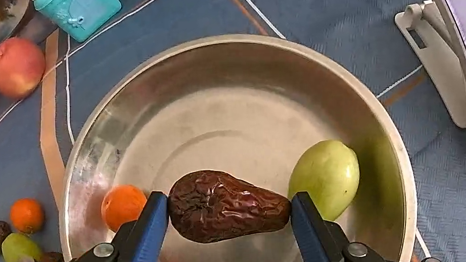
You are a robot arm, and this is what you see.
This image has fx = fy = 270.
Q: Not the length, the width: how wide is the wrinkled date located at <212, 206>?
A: Around 1.1 inches.
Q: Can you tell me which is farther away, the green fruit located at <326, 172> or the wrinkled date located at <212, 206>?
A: The green fruit.
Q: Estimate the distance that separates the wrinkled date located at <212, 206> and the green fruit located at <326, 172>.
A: Around 2.5 inches.
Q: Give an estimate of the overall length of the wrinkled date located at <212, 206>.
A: Around 1.8 inches.
